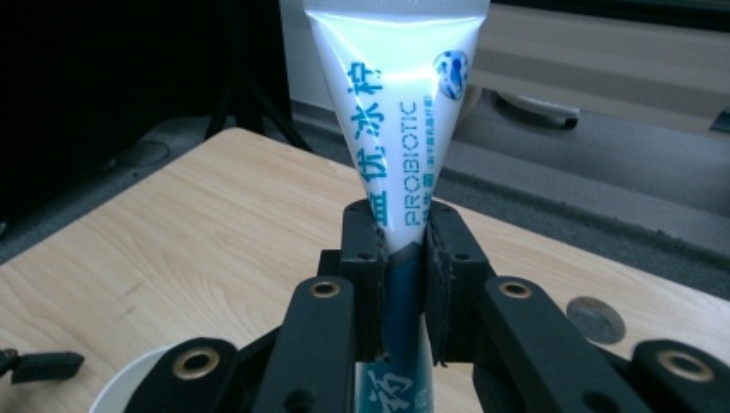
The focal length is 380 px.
Which is more close to camera, the point at <515, 240> or the point at <160, 131>?
Looking at the point at <515, 240> and the point at <160, 131>, the camera sits closer to the point at <515, 240>.
Which is more close to camera, the point at <668, 215> or the point at <493, 148>?
Looking at the point at <668, 215> and the point at <493, 148>, the camera sits closer to the point at <668, 215>.
Which is more close to camera, the point at <641, 246> or the point at <52, 341>?
Looking at the point at <641, 246> and the point at <52, 341>, the camera sits closer to the point at <52, 341>.
The point at <525, 224> — depth?
The range from the camera to the point at <525, 224> is 4.1 ft.
How far apart, point to point, are the point at <515, 240> and the point at <641, 246>?
The point at <641, 246> lies at a distance from the point at <515, 240> of about 3.4 ft.
